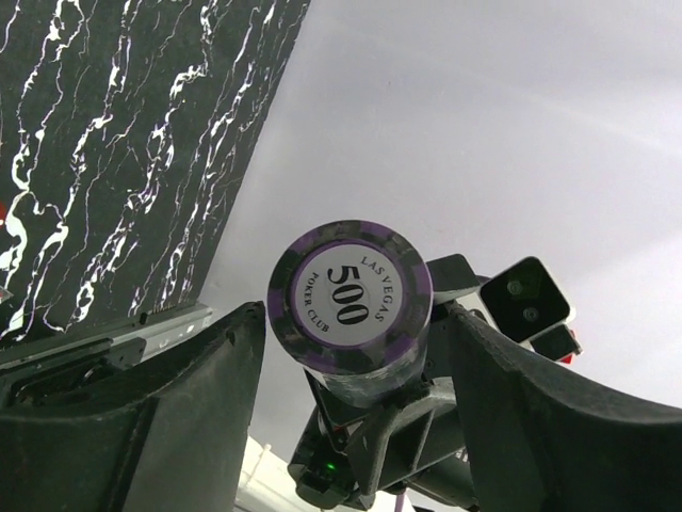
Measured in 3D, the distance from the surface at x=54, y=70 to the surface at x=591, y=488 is 38.5cm.
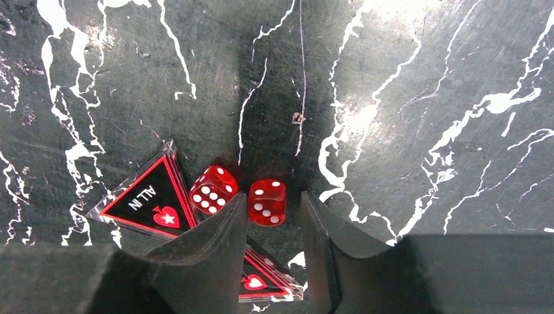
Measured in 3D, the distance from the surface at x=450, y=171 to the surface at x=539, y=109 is 4.4cm.
